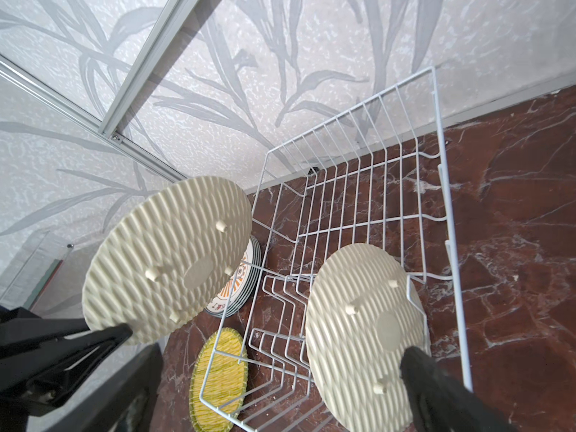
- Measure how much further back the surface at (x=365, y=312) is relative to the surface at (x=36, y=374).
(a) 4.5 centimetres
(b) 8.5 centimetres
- b
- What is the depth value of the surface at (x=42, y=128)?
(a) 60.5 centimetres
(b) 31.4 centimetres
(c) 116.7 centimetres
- a
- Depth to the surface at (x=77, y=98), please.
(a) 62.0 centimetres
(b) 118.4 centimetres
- a
